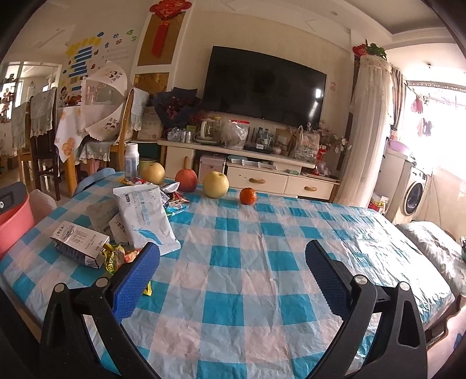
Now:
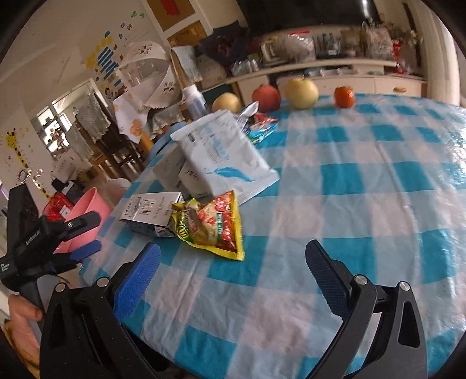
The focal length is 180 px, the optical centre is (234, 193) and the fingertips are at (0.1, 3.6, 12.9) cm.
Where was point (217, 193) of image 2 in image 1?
[137, 246]
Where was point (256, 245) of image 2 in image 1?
[160, 287]
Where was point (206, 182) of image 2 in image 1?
[131, 236]
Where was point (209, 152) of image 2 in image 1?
[138, 215]
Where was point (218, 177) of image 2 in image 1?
[140, 235]
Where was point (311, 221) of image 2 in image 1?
[199, 280]
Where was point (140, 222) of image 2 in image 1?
[73, 248]
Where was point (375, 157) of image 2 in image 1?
[255, 246]
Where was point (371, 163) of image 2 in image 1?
[251, 249]
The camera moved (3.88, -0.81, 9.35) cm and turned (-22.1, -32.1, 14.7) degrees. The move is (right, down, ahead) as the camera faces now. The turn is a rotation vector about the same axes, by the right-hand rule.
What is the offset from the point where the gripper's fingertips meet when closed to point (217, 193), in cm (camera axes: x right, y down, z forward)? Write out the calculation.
Same point in image 1: (137, 246)
Lens distortion: too large to triangulate
Depth ~ 22.1 cm
Right of the camera = (x - centre x) * depth / focal length = (217 - 234) * 22.1 / 180 = -2.1 cm
Down from the camera = (y - centre y) * depth / focal length = (193 - 193) * 22.1 / 180 = 0.0 cm
Offset = (right, down, depth) - fingertips = (-2.1, 0.0, 22.1) - (0.1, 3.6, 12.9) = (-2.2, -3.6, 9.2) cm
Would the fingertips close on that exact spot? no
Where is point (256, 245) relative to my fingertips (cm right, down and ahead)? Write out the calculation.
Same point in image 1: (160, 287)
Lens distortion: too large to triangulate
Depth ~ 18.3 cm
Right of the camera ~ 2.4 cm
Down from the camera ~ 5.5 cm
Offset = (right, down, depth) - fingertips = (2.4, 5.5, 18.3) - (0.1, 3.6, 12.9) = (2.3, 1.9, 5.4) cm
Would the fingertips close on that exact spot? no
